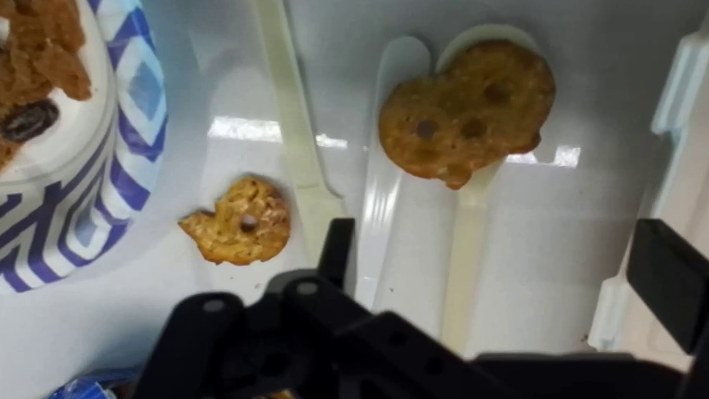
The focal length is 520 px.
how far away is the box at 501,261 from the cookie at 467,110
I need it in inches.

2.7

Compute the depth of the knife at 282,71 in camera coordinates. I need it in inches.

7.1

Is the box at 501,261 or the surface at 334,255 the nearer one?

surface at 334,255

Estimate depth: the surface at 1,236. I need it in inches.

7.3

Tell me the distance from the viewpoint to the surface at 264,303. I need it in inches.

4.8

